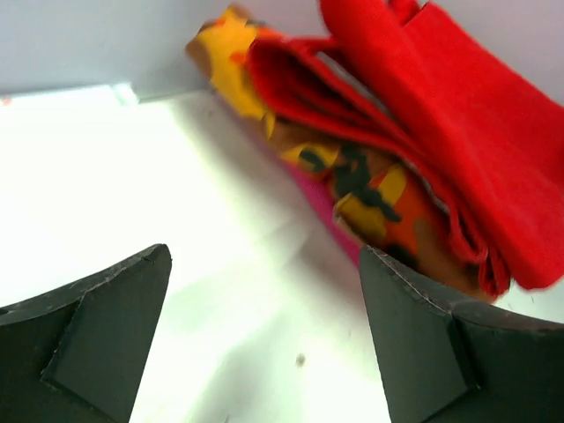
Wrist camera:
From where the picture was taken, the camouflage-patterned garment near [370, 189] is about 20.4 centimeters away.
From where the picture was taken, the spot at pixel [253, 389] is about 18.3 centimeters away.
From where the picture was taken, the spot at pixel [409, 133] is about 18.7 centimeters away.
